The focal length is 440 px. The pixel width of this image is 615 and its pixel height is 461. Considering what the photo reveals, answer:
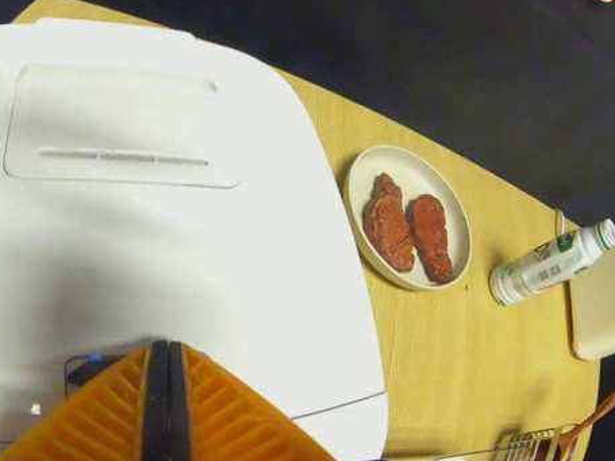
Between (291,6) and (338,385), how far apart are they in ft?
1.81

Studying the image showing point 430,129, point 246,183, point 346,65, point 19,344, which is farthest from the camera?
point 430,129

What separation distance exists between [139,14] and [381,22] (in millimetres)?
387

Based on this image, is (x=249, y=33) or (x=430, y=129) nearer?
(x=249, y=33)

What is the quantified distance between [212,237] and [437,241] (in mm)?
403

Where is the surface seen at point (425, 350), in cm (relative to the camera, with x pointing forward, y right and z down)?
(47.3, 14.4, 15.5)

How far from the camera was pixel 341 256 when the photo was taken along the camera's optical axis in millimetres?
218

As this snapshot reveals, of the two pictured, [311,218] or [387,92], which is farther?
[387,92]

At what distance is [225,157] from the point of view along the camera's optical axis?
8.47 inches

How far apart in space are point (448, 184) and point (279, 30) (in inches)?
13.64

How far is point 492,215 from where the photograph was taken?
0.67 meters

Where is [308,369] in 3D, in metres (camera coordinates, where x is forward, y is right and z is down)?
(0.179, 0.004, 0.067)

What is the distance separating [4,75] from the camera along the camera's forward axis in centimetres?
17.1

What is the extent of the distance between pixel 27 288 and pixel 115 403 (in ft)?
0.23

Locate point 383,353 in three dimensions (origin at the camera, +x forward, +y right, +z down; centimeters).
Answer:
(44.1, 8.8, 14.6)

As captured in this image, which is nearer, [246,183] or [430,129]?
[246,183]

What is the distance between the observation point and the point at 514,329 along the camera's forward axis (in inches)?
22.82

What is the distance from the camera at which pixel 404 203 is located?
555mm

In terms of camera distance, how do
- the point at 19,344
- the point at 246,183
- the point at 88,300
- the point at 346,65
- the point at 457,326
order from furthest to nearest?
1. the point at 346,65
2. the point at 457,326
3. the point at 246,183
4. the point at 88,300
5. the point at 19,344

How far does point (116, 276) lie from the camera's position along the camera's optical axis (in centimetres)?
15.9

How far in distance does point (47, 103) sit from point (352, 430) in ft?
0.76

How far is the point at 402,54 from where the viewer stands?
575mm

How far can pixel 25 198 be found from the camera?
15.2 centimetres
